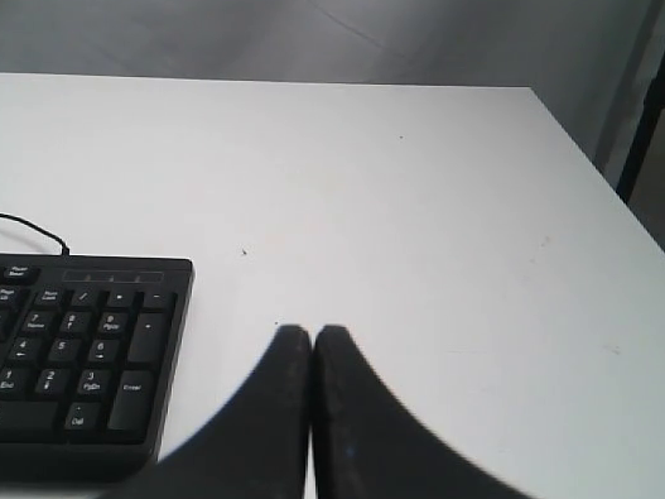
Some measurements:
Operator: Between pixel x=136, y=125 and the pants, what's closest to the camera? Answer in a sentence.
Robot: The camera can't see the pants from here.
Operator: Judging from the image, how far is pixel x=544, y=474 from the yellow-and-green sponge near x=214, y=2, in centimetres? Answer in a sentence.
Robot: I can't tell, because I don't see any yellow-and-green sponge.
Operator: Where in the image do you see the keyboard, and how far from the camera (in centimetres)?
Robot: x=41, y=361, 30.6cm
